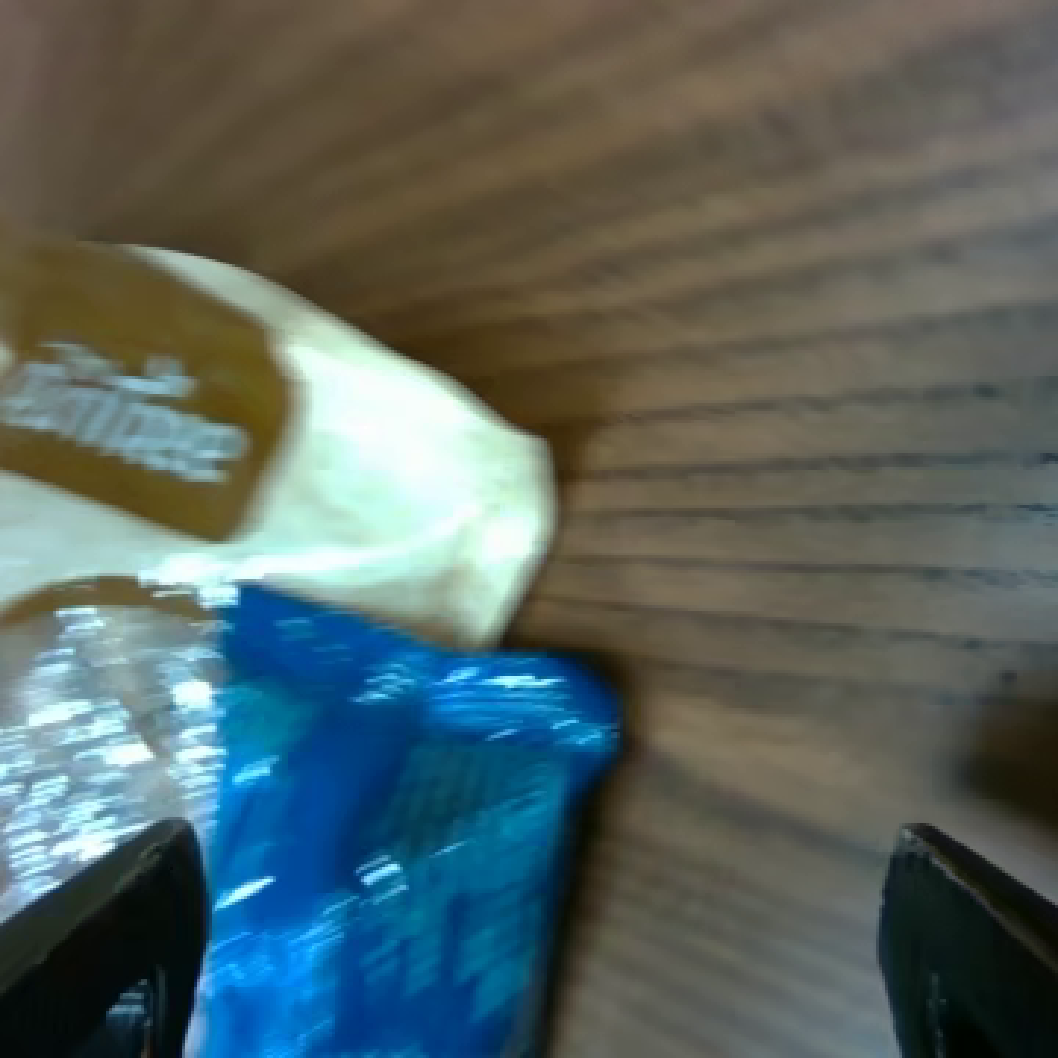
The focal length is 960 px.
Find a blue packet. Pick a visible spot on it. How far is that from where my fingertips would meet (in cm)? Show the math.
Where the fingertips would meet: at (536, 875), depth ≈ 9.5 cm
Blue packet: at (418, 753), depth ≈ 12.6 cm
Ahead = object depth - fingertip depth = 12.6 - 9.5 = 3.1 cm
Right of the fingertips ≈ -1.5 cm
Down from the fingertips ≈ -0.5 cm
Straight-line distance = √(ahead² + right² + down²) = √(3.1² + (-1.5)² + (-0.5)²) = 3.5 cm
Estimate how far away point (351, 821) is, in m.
0.124
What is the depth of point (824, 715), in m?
0.118
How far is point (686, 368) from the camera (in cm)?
12.6
